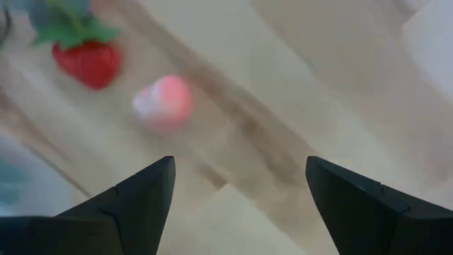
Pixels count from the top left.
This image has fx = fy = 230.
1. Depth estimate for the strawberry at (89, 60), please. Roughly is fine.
Its depth is about 12 centimetres.
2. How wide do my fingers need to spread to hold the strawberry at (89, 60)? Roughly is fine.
Approximately 3 centimetres.
